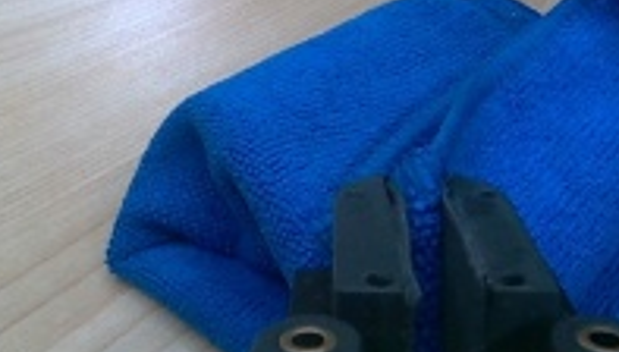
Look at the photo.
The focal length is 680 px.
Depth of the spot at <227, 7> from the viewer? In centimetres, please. 25.0 cm
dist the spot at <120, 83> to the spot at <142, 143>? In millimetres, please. 28 mm
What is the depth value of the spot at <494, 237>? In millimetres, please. 83 mm
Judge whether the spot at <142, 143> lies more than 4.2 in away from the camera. Yes
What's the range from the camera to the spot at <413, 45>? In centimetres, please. 19.6 cm
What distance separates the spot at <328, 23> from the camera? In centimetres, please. 24.7 cm
